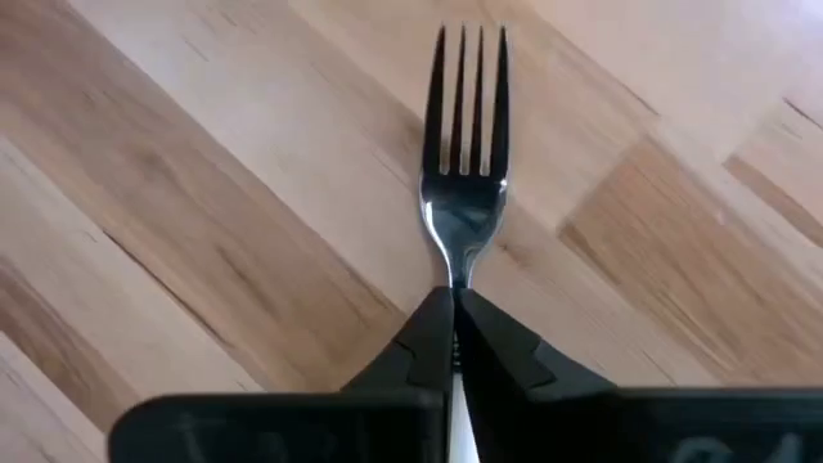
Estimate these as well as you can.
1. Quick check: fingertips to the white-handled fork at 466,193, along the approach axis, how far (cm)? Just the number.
1.5
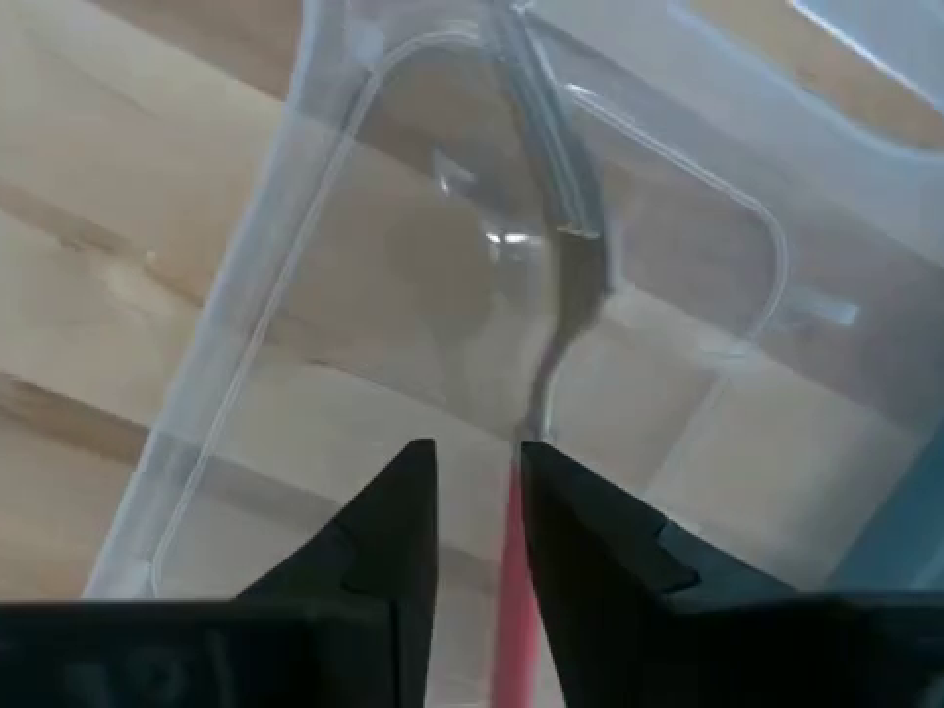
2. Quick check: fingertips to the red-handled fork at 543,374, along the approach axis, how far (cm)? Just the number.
6.2
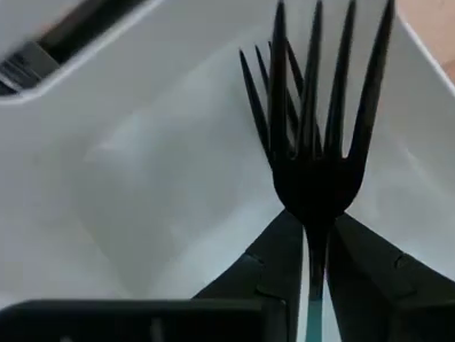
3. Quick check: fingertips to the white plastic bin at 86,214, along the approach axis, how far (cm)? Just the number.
3.5
